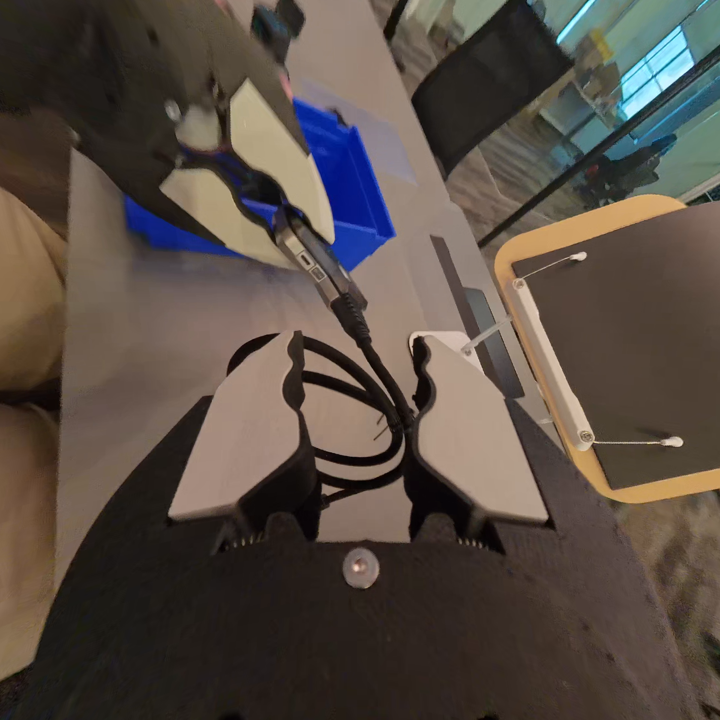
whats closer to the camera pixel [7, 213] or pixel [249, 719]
Pixel [249, 719]

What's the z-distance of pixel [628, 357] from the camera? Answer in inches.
About 13.6 inches

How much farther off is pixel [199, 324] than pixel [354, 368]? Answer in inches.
About 6.7 inches

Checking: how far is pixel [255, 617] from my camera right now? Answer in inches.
About 1.7 inches

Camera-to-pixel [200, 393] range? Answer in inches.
About 11.9 inches

